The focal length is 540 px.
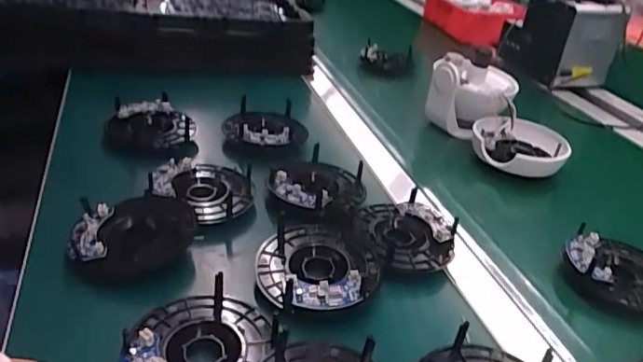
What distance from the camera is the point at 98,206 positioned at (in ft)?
1.495

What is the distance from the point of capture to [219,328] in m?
0.375

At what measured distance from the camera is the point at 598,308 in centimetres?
47.4

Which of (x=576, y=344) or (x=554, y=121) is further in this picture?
(x=554, y=121)

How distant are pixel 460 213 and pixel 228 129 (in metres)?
0.282

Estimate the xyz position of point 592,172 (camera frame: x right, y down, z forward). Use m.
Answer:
(0.532, -0.017, 1.054)

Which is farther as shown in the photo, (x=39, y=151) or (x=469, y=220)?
(x=39, y=151)

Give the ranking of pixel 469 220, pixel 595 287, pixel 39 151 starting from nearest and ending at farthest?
pixel 595 287, pixel 469 220, pixel 39 151

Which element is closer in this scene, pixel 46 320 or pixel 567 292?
pixel 46 320

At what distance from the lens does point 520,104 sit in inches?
40.31

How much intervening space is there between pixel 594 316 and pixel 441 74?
0.400 meters

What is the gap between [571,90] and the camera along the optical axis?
100.2 centimetres

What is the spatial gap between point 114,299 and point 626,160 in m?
0.984

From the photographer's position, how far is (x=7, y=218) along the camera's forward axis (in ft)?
3.391

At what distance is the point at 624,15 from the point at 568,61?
0.127m

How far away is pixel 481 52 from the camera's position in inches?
29.25

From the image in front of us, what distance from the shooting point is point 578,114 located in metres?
1.007

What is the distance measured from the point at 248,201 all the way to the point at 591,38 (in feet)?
2.627

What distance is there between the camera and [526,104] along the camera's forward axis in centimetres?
102.3

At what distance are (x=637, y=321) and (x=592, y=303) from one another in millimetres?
37

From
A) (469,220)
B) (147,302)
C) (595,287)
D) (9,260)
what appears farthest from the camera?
(9,260)

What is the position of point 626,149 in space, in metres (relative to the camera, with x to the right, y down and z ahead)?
(0.583, -0.060, 1.027)

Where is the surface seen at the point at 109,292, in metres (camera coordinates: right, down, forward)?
(-0.166, 0.087, 0.420)
